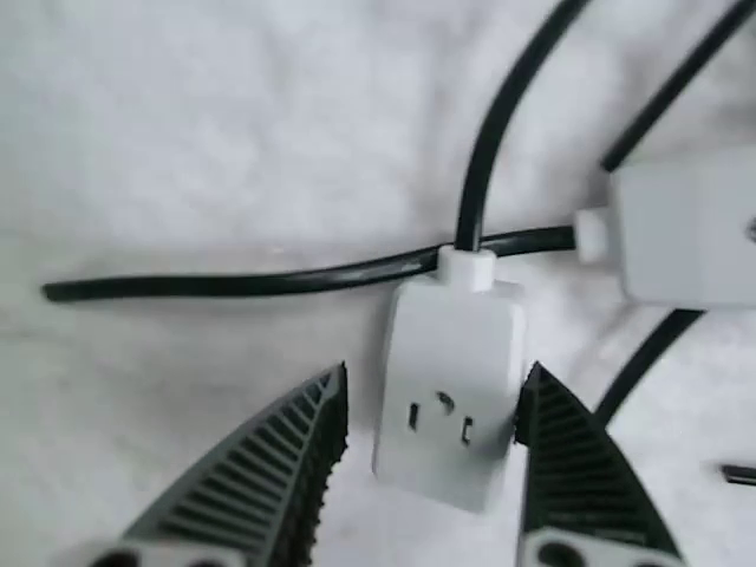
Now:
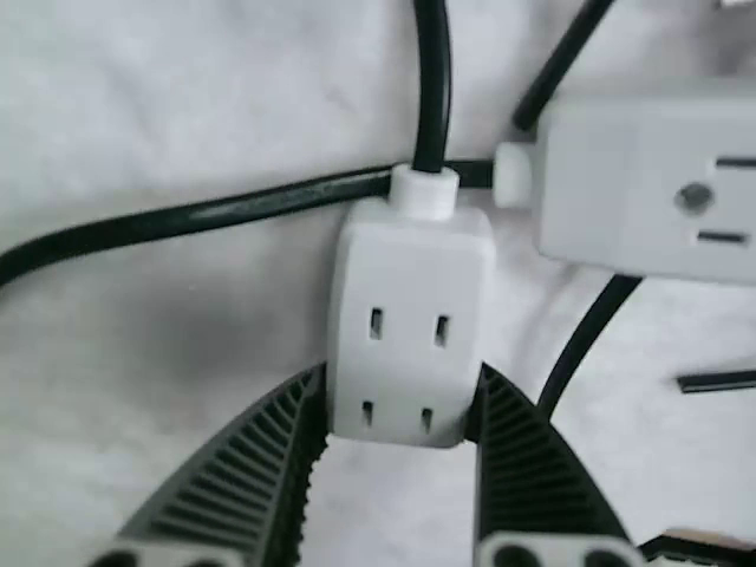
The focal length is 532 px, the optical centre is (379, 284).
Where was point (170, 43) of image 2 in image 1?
[317, 18]
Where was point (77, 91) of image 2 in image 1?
[230, 38]
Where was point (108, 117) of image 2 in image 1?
[246, 66]
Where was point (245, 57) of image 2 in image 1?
[372, 44]
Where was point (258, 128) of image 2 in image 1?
[363, 107]
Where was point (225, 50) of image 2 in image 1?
[358, 34]
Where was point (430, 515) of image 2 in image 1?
out of view
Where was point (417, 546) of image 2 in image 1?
out of view
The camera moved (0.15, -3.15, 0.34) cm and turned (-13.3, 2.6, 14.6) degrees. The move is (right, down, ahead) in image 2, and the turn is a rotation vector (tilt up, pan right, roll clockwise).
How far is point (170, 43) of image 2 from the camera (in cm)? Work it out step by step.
Match in image 1: (317, 18)
Lens distortion: small
With the camera's turn undone = (317, 18) rotated by (13.3, -2.6, -14.6) degrees = (187, -129)
Disparity in y = -129 - 43 = -172 px
Pixels from centre = -129 - 284 = -413 px
Depth = (focal length * move down - pixels from centre * move ahead) / disparity = (532 * (-3.15) - (-413) * 0.34) / (-172) = (-1675.8 - (-140.42)) / (-172) = -1535.38 / (-172) = 8.9 cm
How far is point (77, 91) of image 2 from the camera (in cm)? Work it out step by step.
Match in image 1: (230, 38)
Lens distortion: small
With the camera's turn undone = (230, 38) rotated by (13.3, -2.6, -14.6) degrees = (96, -78)
Disparity in y = -78 - 91 = -169 px
Pixels from centre = -78 - 284 = -362 px
Depth = (focal length * move down - pixels from centre * move ahead) / disparity = (532 * (-3.15) - (-362) * 0.34) / (-169) = (-1675.8 - (-123.08)) / (-169) = -1552.72 / (-169) = 9.2 cm
